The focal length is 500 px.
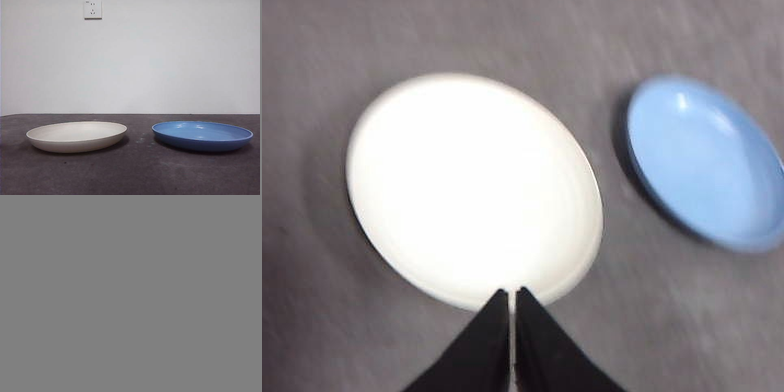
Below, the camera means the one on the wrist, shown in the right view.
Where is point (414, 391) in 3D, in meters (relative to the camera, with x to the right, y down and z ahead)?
(-0.017, 0.031, 0.079)

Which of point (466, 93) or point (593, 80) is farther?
point (593, 80)

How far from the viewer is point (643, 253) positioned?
444mm

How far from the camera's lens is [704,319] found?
1.429 feet

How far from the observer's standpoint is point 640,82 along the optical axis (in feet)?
1.849

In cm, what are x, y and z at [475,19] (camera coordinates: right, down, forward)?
(-4.9, -17.9, 49.7)

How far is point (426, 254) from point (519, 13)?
1.006 feet

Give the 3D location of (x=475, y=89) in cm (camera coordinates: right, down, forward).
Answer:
(-4.1, -9.3, 42.8)

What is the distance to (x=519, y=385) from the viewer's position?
4.81 inches

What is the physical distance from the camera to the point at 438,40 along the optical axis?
464 mm

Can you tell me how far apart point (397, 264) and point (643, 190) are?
25.8 centimetres

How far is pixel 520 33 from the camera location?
51.6cm

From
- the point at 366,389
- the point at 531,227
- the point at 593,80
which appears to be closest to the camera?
the point at 366,389

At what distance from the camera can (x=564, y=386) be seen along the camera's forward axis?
79 mm

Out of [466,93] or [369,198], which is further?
[466,93]

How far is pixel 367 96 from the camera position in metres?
0.401

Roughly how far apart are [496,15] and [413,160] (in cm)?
21.3

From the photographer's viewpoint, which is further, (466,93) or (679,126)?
(679,126)

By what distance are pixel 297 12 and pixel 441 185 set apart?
0.192 m

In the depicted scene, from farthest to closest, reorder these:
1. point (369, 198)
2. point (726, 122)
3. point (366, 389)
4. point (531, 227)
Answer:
1. point (726, 122)
2. point (531, 227)
3. point (369, 198)
4. point (366, 389)

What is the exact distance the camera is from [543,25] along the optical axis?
538 mm

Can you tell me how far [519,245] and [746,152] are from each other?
321mm

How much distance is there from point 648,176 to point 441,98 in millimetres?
200
